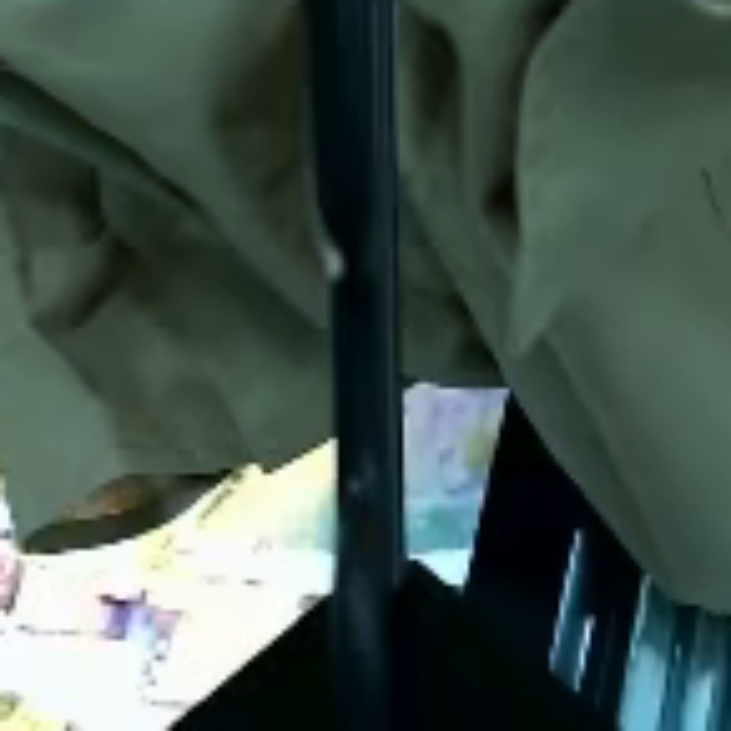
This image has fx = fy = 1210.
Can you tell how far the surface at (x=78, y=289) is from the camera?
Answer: Its depth is about 41.4 cm.
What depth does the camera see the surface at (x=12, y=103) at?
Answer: Maybe 37.6 cm.
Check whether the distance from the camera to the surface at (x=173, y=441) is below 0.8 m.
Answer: Yes
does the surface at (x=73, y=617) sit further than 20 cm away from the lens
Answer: Yes
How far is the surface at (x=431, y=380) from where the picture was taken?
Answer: 42.6 cm from the camera.
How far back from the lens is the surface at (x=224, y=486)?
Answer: About 42.2 cm.
